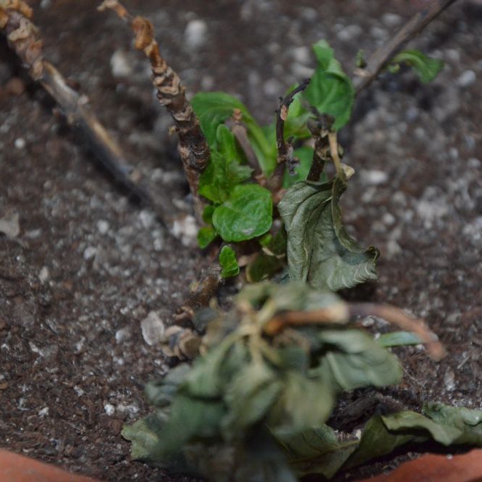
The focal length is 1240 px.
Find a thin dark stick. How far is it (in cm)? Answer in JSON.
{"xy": [282, 141], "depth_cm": 39.4}
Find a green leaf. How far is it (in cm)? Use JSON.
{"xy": [323, 238], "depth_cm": 39.4}
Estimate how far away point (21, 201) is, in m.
0.462
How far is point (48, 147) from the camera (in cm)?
48.1
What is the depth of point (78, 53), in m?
0.503
